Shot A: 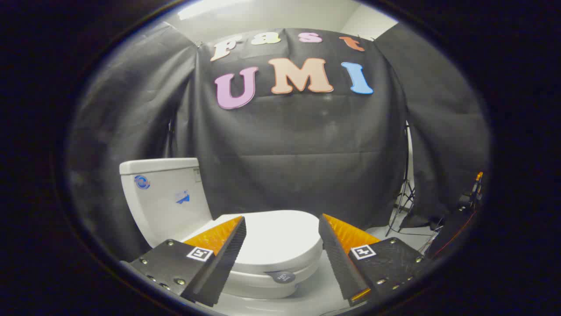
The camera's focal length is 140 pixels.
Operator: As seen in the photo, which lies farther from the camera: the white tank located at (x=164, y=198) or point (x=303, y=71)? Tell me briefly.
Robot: Point (x=303, y=71).
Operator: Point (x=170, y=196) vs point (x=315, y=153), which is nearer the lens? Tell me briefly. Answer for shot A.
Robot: Point (x=170, y=196).
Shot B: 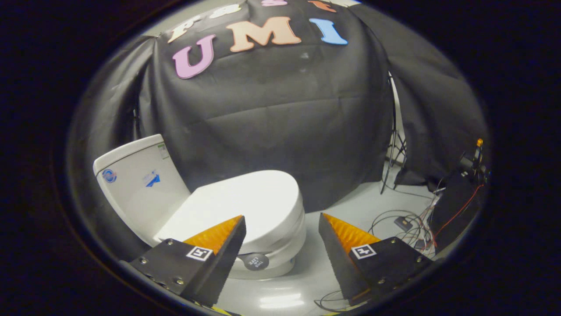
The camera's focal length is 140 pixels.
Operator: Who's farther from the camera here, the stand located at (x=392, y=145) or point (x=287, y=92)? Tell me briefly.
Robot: I think the stand located at (x=392, y=145).
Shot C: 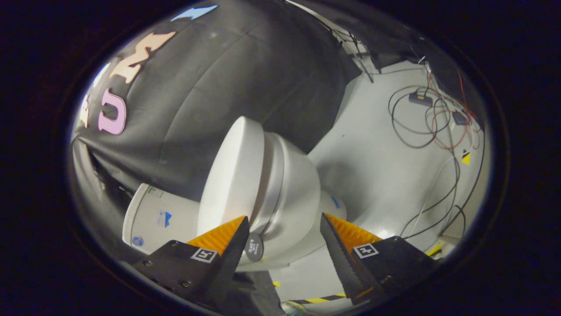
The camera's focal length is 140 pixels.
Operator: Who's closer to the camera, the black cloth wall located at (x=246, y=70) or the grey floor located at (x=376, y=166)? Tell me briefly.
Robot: Should be the grey floor.
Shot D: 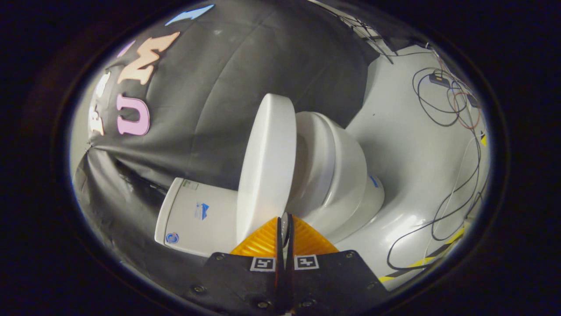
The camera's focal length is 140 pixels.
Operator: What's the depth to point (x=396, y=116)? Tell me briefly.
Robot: Estimated at 15.8 inches.
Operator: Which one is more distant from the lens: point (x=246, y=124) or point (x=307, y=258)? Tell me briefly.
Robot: point (x=246, y=124)
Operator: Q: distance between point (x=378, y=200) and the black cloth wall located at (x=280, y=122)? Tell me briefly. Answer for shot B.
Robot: Straight line: 28.9 inches.
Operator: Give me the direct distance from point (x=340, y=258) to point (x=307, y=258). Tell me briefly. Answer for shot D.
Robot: It comes to 0.8 inches.
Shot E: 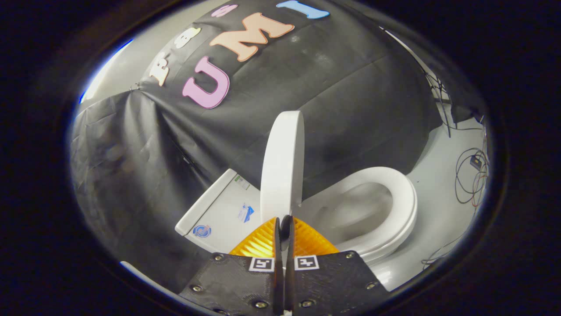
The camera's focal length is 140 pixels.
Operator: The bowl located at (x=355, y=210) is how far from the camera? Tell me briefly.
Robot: About 17.4 inches.
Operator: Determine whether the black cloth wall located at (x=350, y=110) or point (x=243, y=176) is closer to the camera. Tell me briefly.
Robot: The black cloth wall located at (x=350, y=110) is nearer.
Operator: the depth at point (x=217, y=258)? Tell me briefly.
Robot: Around 2.4 inches.
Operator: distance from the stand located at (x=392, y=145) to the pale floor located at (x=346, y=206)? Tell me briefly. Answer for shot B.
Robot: approx 20.9 inches
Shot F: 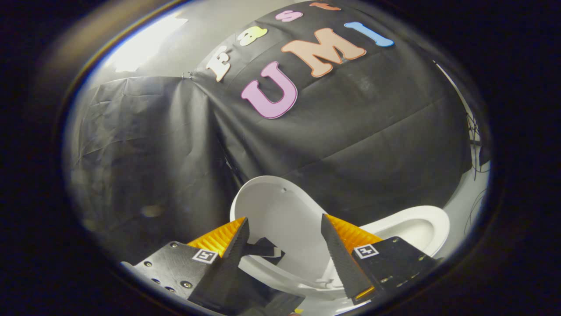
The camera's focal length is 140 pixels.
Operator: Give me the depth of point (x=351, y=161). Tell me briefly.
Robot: Close to 24.6 inches.
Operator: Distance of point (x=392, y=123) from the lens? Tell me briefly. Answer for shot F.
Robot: Close to 19.0 inches.
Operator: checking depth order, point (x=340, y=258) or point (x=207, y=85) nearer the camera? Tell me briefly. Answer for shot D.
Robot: point (x=340, y=258)
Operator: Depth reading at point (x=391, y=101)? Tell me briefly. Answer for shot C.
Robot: Looks like 16.9 inches.
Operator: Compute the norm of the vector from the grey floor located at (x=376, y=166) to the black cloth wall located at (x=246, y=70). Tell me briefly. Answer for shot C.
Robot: The distance is about 25.5 inches.
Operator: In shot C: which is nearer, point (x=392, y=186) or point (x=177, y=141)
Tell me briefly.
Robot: Looks like point (x=392, y=186).
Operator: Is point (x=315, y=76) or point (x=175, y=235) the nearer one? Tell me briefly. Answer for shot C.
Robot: Point (x=175, y=235), I think.
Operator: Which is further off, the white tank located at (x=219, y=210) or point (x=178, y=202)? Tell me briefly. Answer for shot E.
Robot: point (x=178, y=202)
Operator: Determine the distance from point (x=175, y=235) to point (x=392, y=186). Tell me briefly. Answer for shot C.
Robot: Roughly 27.8 inches in a straight line.
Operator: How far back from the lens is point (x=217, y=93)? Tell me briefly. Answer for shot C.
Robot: The camera is 19.6 inches from point (x=217, y=93).
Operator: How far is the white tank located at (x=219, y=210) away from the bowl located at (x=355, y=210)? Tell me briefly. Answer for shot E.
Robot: Estimated: 17.9 inches.
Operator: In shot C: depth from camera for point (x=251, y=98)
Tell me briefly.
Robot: The depth is 21.7 inches.
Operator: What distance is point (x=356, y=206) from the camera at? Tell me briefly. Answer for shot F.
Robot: About 26.3 inches from the camera.
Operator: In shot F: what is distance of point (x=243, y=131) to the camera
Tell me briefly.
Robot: About 31.8 inches.
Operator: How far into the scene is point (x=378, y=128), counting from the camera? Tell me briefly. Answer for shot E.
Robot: Close to 21.9 inches.
